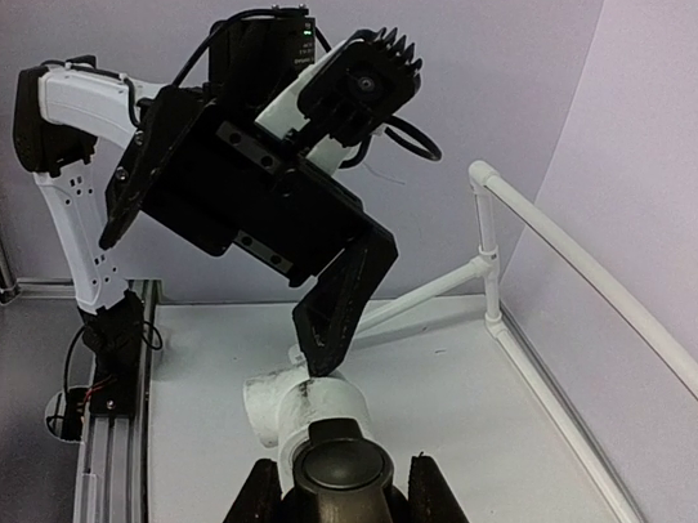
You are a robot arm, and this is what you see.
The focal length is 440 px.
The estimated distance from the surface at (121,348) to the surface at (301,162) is 19.8 inches.
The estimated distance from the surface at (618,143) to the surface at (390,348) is 22.1 inches.
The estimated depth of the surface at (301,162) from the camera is 8.5 inches.
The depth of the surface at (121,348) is 22.6 inches.
